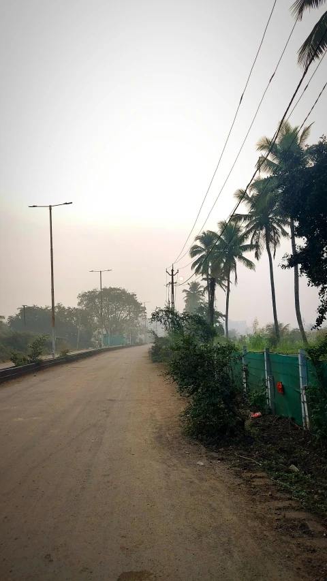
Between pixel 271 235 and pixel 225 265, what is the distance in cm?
486

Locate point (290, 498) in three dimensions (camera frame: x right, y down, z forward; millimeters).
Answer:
(1533, 2507, 4730)

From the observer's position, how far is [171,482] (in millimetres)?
5320

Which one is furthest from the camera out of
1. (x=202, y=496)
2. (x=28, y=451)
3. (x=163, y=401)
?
(x=163, y=401)

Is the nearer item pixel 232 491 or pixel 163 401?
pixel 232 491

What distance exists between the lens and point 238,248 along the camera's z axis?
34219 mm

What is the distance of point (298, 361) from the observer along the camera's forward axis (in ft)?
24.2

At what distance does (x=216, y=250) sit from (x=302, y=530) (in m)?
31.9

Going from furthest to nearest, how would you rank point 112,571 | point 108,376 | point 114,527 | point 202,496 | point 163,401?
point 108,376 > point 163,401 > point 202,496 > point 114,527 > point 112,571

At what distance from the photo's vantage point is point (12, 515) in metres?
4.29

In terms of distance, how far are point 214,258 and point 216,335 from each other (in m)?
12.4

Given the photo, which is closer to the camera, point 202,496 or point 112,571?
point 112,571

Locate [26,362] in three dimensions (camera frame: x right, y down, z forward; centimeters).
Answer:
(-764, 398, 2183)

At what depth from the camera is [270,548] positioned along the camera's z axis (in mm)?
3598

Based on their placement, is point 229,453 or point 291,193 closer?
point 229,453

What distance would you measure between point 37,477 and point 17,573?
2.26 metres

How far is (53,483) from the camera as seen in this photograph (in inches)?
205

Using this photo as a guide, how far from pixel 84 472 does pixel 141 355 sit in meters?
32.3

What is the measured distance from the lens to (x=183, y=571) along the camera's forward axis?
3250 mm

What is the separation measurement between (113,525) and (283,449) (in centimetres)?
359

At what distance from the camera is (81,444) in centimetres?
705

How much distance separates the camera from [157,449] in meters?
6.82

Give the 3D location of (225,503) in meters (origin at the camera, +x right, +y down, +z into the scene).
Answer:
(0.73, 2.51, 4.62)
